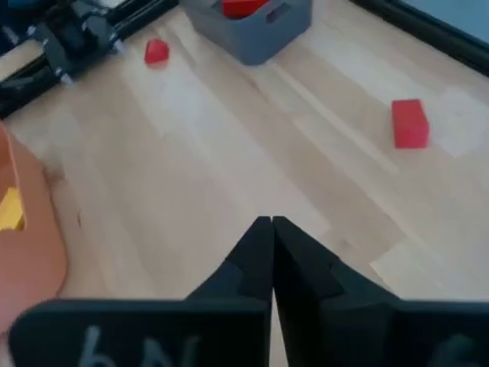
Is the statement 'the red block seen at (410, 118) is to the right of the gripper, as the camera sees it' true or false?
=> true
Suppose the red block seen at (410, 118) and the yellow block seen at (6, 219) swapped spots. In the image, which side of the yellow block seen at (6, 219) would the red block seen at (410, 118) then be on: left or right?
=> left
From the camera's view, which way, left or right, would the yellow block seen at (6, 219) need to slide to meet the gripper?
=> right
